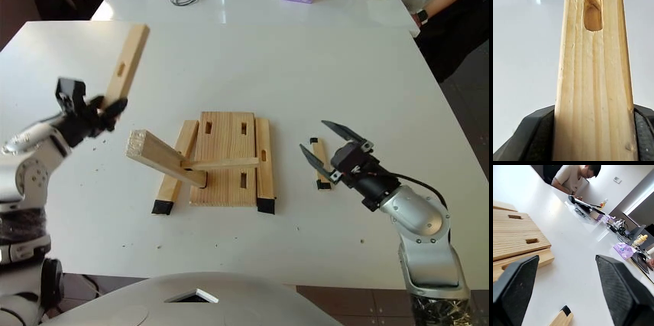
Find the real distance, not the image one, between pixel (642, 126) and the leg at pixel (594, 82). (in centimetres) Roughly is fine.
3
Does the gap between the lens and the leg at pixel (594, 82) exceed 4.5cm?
yep
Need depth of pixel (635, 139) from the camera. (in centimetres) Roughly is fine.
7
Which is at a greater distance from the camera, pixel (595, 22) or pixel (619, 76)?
pixel (595, 22)
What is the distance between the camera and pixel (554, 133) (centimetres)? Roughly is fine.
8
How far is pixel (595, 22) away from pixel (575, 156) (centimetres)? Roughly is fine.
8
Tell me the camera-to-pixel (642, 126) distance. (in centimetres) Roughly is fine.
7
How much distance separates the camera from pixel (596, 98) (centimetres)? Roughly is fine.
8
